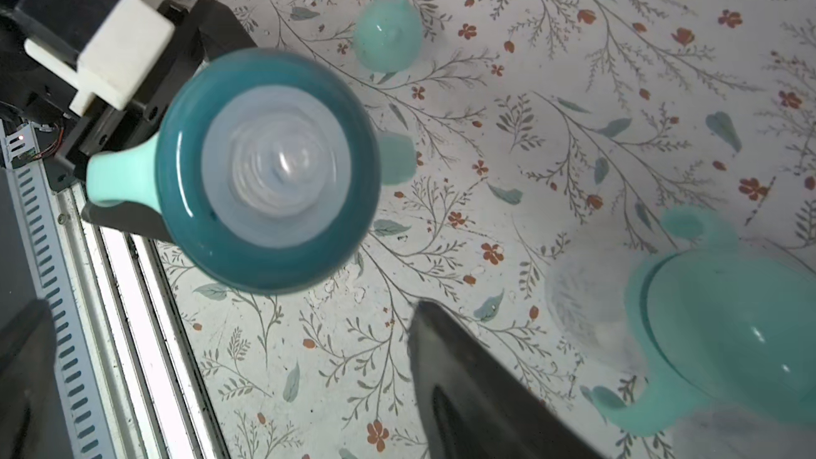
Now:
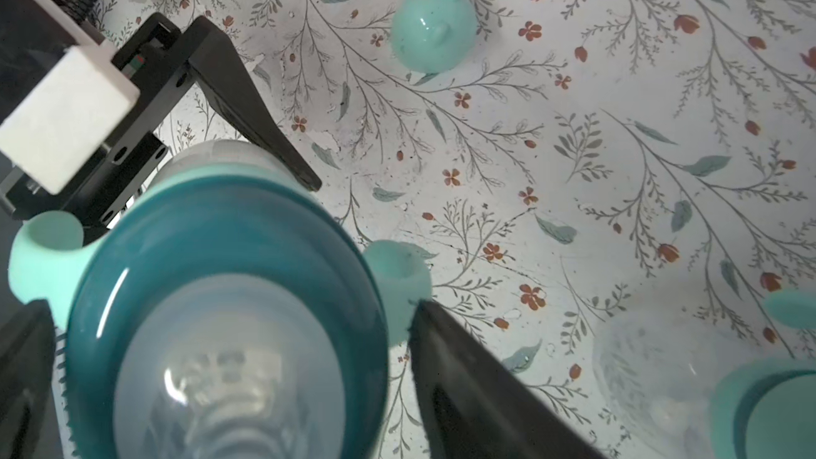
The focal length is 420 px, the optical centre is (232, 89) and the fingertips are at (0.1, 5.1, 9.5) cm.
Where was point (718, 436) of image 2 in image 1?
[631, 316]
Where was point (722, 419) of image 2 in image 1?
[632, 304]
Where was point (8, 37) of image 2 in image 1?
out of view
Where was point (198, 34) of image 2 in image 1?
[203, 9]
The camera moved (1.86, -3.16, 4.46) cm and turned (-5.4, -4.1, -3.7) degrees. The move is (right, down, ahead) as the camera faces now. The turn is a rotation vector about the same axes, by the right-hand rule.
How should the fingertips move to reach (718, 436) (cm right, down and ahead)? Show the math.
Same point in image 1: (631, 316)
Lens distortion: small
Corrected for the turn = (631, 316) rotated by (5.4, 4.1, 3.7) degrees = (655, 307)
Parallax in y = 307 − 436 = -129 px
Pixels from centre = 307 − 89 = 218 px
Depth = (focal length × move down − pixels from centre × move ahead) / parallax = (420 × (-3.16) − 218 × 4.46) / (-129) = (-1327.2 − 972.28) / (-129) = -2299.48 / (-129) = 17.8 cm
Right of the camera ≈ 20.6 cm
Down from the camera ≈ 13.8 cm
From the fingertips = (right, down, depth) − fingertips = (20.6, 13.8, 17.8) − (0.1, 5.1, 9.5) = (20.5, 8.7, 8.3) cm
Would the fingertips close on that exact spot? no
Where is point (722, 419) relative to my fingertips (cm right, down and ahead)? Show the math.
Same point in image 1: (632, 304)
Lens distortion: small
Corrected for the turn = (632, 304) rotated by (5.4, 4.1, 3.7) degrees = (658, 296)
Parallax in y = 296 − 419 = -123 px
Pixels from centre = 296 − 89 = 207 px
Depth = (focal length × move down − pixels from centre × move ahead) / parallax = (420 × (-3.16) − 207 × 4.46) / (-123) = (-1327.2 − 923.22) / (-123) = -2250.42 / (-123) = 18.3 cm
Right of the camera ≈ 21.4 cm
Down from the camera ≈ 13.4 cm
From the fingertips = (right, down, depth) − fingertips = (21.4, 13.4, 18.3) − (0.1, 5.1, 9.5) = (21.3, 8.3, 8.8) cm
Would the fingertips close on that exact spot? no
